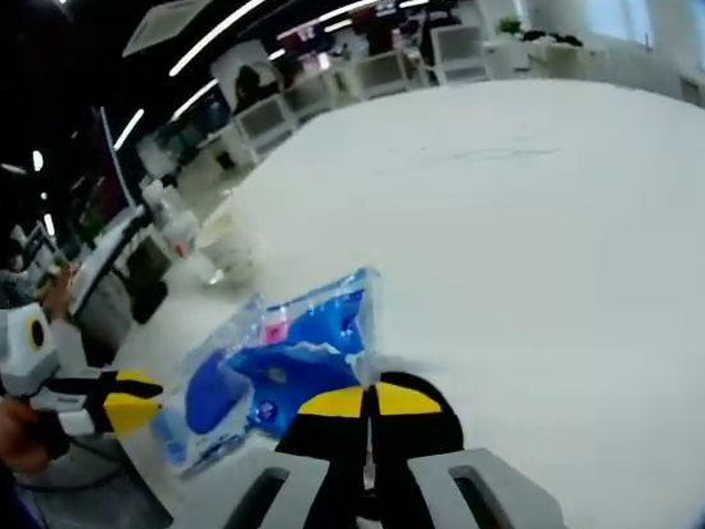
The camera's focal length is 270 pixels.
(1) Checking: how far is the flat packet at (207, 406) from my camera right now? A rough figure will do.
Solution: Looks like 0.22 m.
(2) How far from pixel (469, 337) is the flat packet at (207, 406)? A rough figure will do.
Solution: The distance is about 0.25 m.
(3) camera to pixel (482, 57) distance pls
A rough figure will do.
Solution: Its depth is about 1.60 m.
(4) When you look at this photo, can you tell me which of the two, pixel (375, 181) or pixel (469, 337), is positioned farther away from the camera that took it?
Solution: That's pixel (375, 181).
